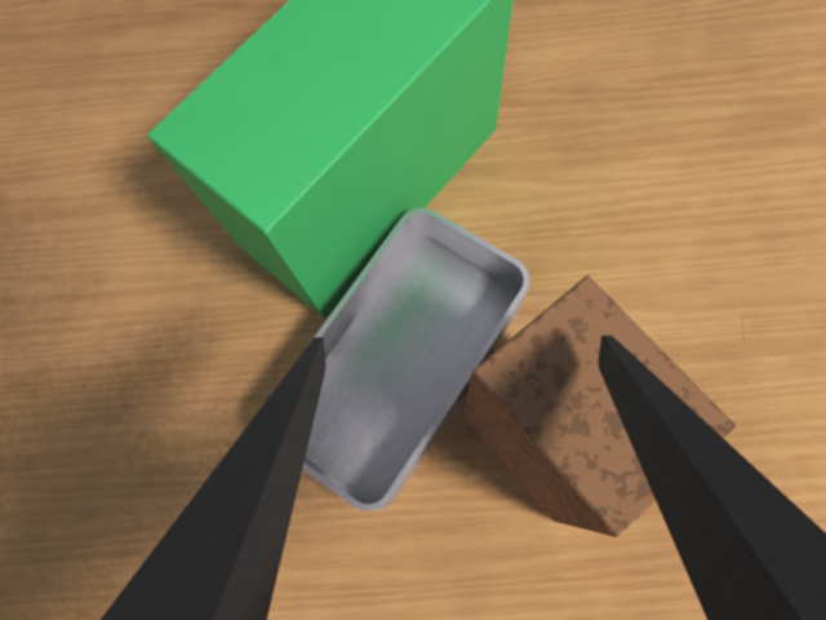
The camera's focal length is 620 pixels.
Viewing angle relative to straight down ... 17 deg
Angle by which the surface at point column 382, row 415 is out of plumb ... 90 deg
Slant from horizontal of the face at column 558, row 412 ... 0 deg
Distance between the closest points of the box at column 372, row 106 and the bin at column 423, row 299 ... 0.4 centimeters
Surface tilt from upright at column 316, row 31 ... 90 deg
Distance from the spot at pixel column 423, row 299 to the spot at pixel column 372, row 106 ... 11.0 centimeters
